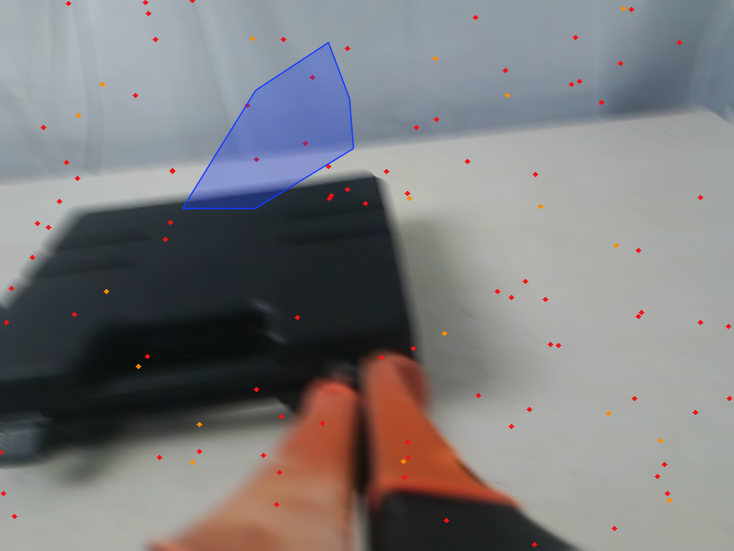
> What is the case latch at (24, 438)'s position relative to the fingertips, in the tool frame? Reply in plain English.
0.194 metres to the left, 0.143 metres down and 0.171 metres forward from the fingertips.
